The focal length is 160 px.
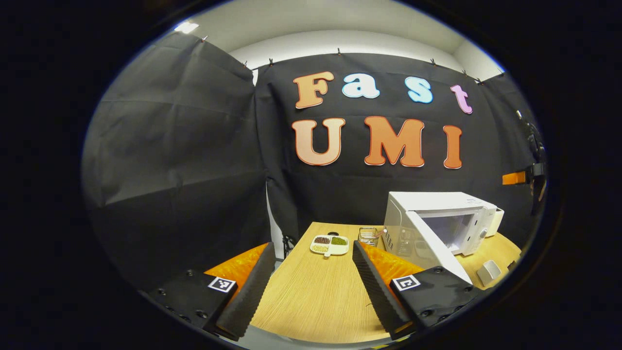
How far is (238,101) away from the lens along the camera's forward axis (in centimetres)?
82.7

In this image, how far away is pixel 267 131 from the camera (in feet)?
3.341

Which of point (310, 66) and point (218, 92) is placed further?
point (310, 66)

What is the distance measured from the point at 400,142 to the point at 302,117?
0.620 m

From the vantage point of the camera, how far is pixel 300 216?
112.3cm

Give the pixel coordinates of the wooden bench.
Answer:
(311, 302)

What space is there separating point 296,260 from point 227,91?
109.8 centimetres

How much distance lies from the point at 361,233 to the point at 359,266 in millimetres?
551

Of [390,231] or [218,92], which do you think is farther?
[218,92]

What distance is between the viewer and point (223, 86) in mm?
684

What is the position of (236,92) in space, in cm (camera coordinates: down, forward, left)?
(-65.4, 80.6, 49.9)

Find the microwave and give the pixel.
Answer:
(440, 221)

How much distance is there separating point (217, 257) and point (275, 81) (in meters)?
1.347

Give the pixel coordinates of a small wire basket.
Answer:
(368, 236)

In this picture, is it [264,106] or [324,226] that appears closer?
[324,226]

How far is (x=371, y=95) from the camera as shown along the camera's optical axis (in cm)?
77.5

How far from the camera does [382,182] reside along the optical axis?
825 millimetres

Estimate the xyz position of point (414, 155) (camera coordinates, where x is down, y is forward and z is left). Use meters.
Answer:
(-0.152, 0.742, -0.587)

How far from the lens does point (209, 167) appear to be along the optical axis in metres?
0.626

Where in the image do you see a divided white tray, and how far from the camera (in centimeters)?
(329, 244), 62.0 centimeters

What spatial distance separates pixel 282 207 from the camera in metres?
1.107
